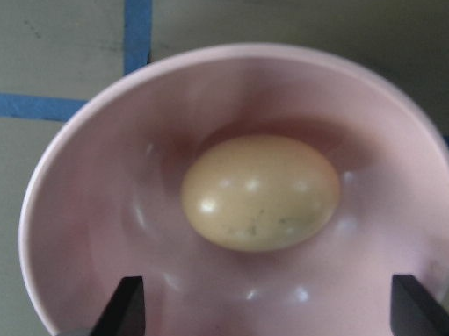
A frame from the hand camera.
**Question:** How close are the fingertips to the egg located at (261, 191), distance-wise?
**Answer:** I estimate 4.6 cm.

